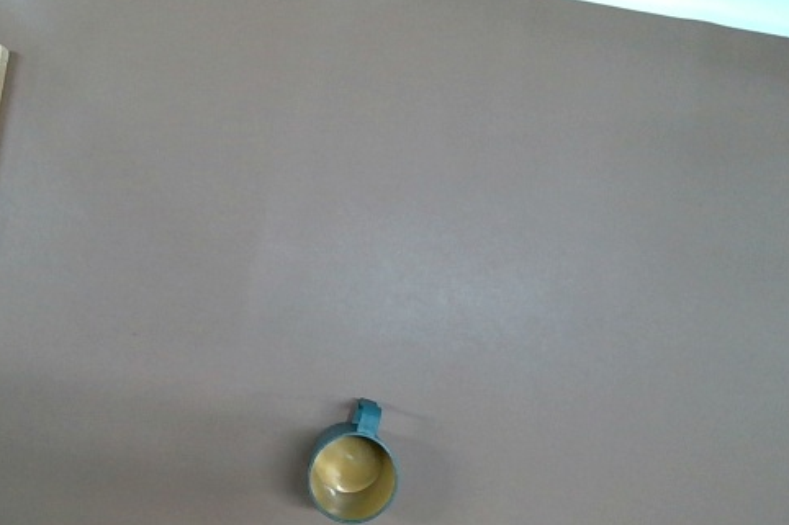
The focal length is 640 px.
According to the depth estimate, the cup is 0.65 m from the camera.
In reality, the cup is 0.09 m wide.
